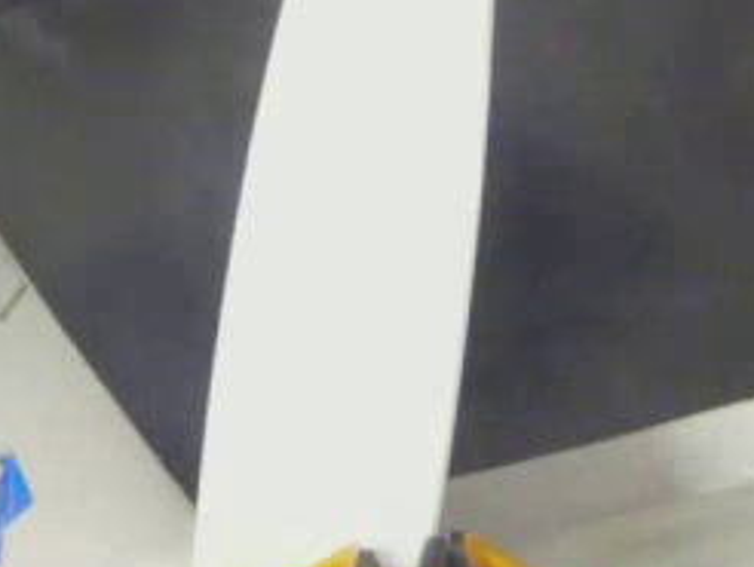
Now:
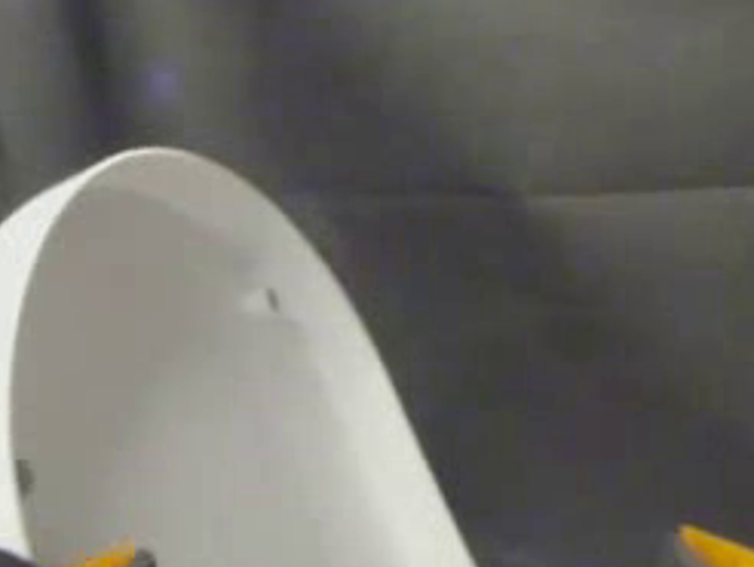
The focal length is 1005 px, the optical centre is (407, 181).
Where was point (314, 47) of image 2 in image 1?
out of view
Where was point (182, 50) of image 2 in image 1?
out of view
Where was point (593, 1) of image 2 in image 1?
out of view
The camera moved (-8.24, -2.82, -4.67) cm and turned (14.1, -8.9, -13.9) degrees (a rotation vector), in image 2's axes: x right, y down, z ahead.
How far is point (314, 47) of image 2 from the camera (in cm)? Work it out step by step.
Same point in image 1: out of view, so can't triangulate
Estimated depth ≈ 77.9 cm
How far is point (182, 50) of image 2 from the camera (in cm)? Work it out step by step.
Same point in image 1: out of view, so can't triangulate
Estimated depth ≈ 78.8 cm
